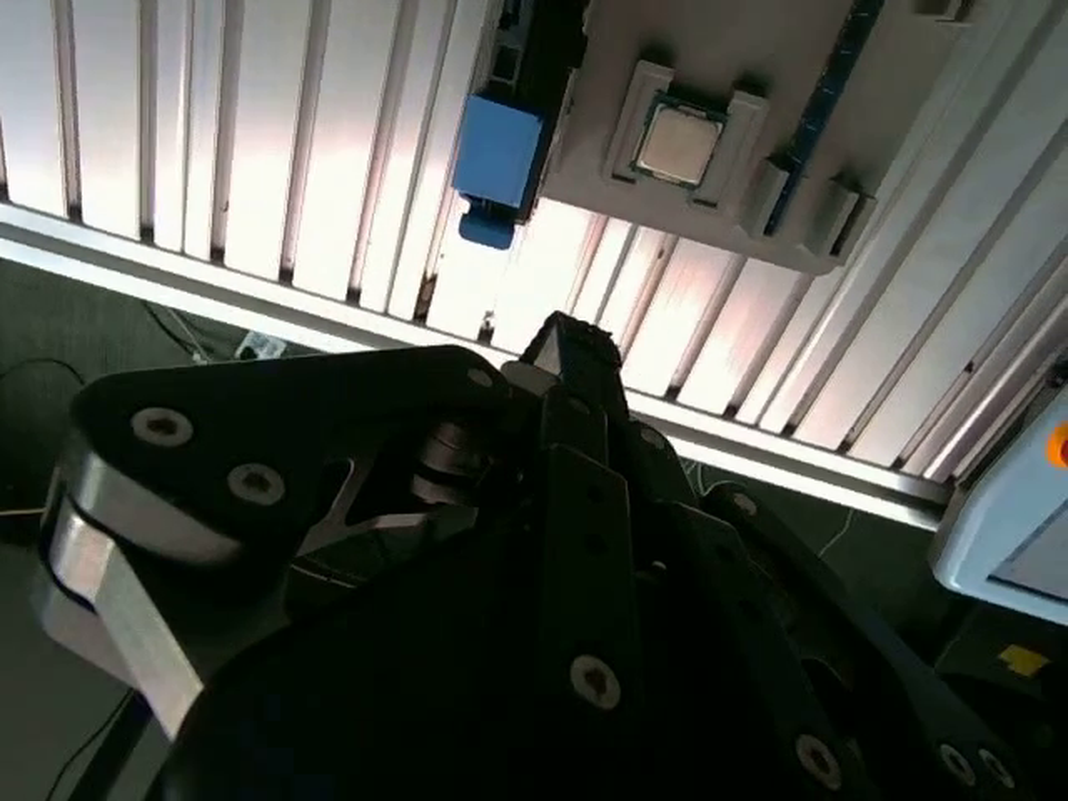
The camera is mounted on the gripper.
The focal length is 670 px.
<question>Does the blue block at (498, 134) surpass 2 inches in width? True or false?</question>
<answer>false</answer>
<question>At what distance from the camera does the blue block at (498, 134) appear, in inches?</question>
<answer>about 7.2 inches</answer>
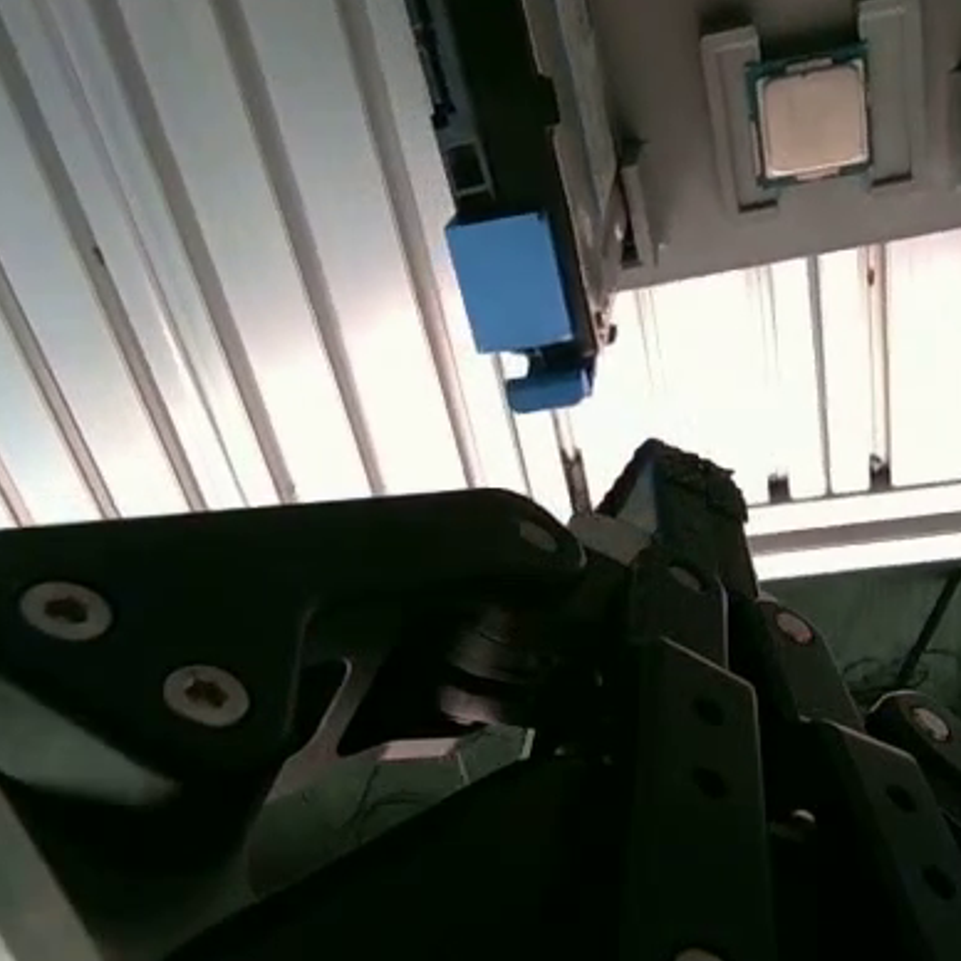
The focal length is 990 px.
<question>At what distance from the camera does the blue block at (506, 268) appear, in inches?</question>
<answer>about 7.6 inches</answer>
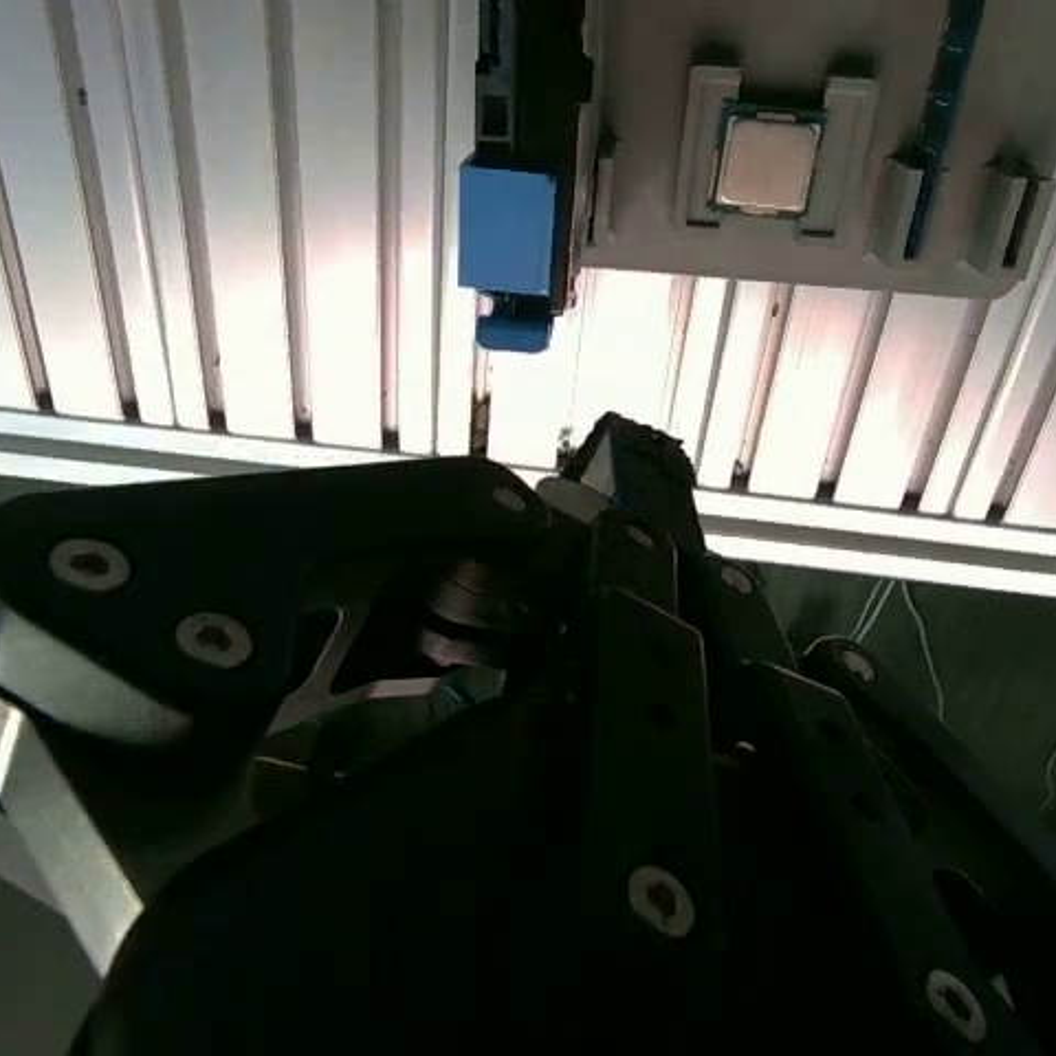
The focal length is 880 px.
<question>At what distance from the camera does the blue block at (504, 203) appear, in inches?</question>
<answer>about 7.3 inches</answer>
